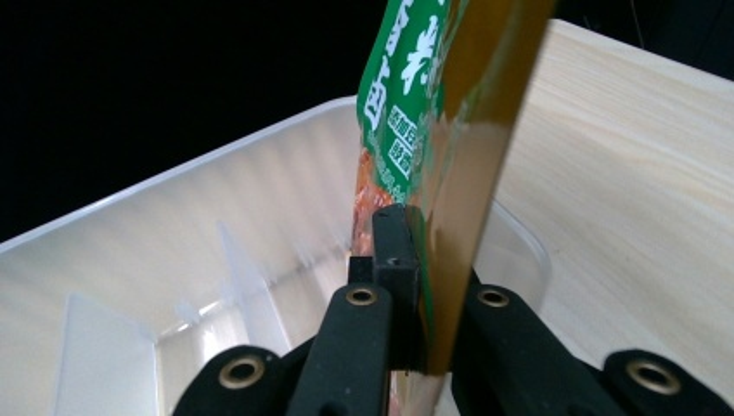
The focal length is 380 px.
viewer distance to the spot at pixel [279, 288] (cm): 23
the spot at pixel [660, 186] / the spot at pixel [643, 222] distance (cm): 3
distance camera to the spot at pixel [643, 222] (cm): 21
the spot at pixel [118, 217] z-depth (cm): 17
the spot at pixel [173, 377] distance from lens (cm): 21
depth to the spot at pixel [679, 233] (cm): 21
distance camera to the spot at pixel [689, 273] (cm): 19
